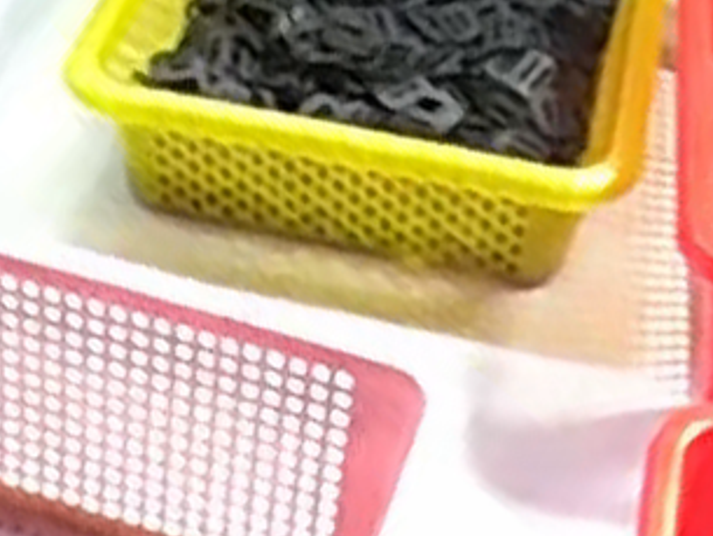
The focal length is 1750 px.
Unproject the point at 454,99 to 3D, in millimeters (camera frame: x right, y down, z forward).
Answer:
(47, -81, 841)

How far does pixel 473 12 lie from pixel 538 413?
0.21m

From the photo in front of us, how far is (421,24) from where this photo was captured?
86.6 cm

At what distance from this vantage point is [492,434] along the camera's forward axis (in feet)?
2.48

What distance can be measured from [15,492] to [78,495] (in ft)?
0.09

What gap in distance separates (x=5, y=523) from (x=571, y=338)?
268 millimetres

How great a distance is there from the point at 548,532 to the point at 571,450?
0.05 m

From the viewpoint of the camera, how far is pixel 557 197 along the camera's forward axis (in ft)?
2.44

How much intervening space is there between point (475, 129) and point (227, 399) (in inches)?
10.14

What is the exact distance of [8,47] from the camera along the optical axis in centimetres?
89.4

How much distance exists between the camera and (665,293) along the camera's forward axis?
812mm

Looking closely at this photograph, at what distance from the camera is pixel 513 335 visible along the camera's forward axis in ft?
2.62

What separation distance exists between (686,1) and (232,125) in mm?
225

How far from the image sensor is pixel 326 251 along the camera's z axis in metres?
0.81

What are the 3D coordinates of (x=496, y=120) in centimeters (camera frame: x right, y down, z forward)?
(6.8, -7.1, 85.0)

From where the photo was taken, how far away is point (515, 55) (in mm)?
865

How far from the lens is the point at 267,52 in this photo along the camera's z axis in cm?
85.5

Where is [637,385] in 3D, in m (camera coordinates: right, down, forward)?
(0.125, 0.052, 0.782)
